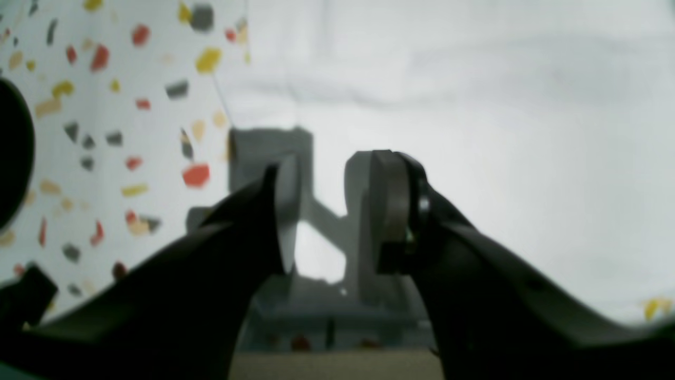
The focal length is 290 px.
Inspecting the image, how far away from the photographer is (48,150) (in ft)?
0.485

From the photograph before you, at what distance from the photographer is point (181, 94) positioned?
14.4 centimetres

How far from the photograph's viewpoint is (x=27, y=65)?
0.152 m

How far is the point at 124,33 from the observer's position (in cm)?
14.9

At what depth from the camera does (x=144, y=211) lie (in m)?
0.141

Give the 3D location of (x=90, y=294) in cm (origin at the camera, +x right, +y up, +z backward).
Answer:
(-12.6, -5.1, -14.1)

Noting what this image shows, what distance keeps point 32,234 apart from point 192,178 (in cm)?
9.2

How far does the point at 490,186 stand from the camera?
13.3cm

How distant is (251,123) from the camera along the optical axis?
14.0 centimetres

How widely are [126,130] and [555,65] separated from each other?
212mm

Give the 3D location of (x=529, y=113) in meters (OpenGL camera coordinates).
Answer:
(0.087, 0.037, -0.133)

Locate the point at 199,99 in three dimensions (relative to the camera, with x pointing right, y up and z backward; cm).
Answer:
(-7.2, 4.7, -14.3)

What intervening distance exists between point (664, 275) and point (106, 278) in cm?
26.3

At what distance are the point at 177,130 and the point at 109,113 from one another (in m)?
0.039

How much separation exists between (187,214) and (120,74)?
83 millimetres

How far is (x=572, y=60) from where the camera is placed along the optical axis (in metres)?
0.132

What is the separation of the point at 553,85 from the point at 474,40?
42 mm

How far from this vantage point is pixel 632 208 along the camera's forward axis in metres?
0.128
